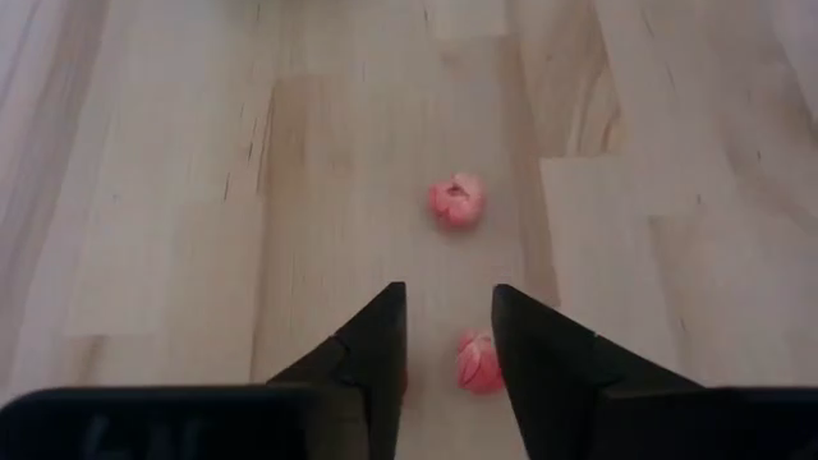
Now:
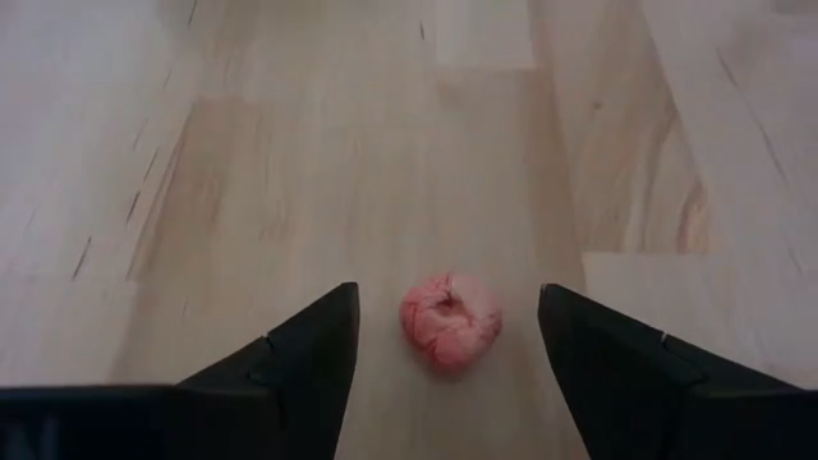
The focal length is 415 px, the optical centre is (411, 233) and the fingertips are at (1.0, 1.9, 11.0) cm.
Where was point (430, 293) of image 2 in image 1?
[443, 183]
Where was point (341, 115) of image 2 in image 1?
[376, 81]
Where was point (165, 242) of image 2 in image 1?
[275, 173]
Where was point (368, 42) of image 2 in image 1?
[387, 26]
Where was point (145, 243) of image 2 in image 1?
[262, 175]
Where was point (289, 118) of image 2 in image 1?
[341, 86]
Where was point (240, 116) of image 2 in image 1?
[309, 87]
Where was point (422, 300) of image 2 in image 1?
[439, 187]
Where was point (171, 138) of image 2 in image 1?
[265, 107]
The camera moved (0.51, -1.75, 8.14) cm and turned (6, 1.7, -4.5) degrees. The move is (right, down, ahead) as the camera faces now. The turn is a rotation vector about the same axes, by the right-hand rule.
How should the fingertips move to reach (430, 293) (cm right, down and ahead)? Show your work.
In image 1: (443, 183)
Lens distortion: small
With the camera's turn undone = (443, 183) rotated by (-6, -1.7, 4.5) degrees = (433, 229)
Shift in y = 229 − 293 = -64 px
Pixels from centre = 229 − 233 = -4 px
Depth = (focal length × move down − pixels from centre × move ahead) / shift = (415 × (-1.75) − (-4) × 8.14) / (-64) = (-726.25 − (-32.56)) / (-64) = -693.69 / (-64) = 10.8 cm
Right of the camera = (x − centre x) × depth / focal length = (430 − 411) × 10.8 / 415 = 0.5 cm
Down from the camera = (y − centre y) × depth / focal length = (293 − 233) × 10.8 / 415 = 1.6 cm
Offset = (right, down, depth) − fingertips = (0.5, 1.6, 10.8) − (1.0, 1.9, 11.0) = (-0.5, -0.3, -0.2) cm
Between the fingers? yes
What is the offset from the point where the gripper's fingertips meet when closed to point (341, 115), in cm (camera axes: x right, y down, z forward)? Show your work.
In image 1: (376, 81)
Lens distortion: small
With the camera's turn undone = (376, 81) rotated by (-6, -1.7, 4.5) degrees = (375, 126)
Shift in x = 375 − 341 = 34 px
Pixels from centre = 375 − 411 = -36 px
Depth = (focal length × move right − pixels from centre × move ahead) / shift = (415 × 0.51 − (-36) × 8.14) / 34 = (211.65 − (-293.04)) / 34 = 504.69 / 34 = 14.8 cm
Right of the camera = (x − centre x) × depth / focal length = (341 − 411) × 14.8 / 415 = -2.5 cm
Down from the camera = (y − centre y) × depth / focal length = (115 − 233) × 14.8 / 415 = -4.2 cm
Offset = (right, down, depth) − fingertips = (-2.5, -4.2, 14.8) − (1.0, 1.9, 11.0) = (-3.5, -6.1, 3.8) cm
Between the fingers? no
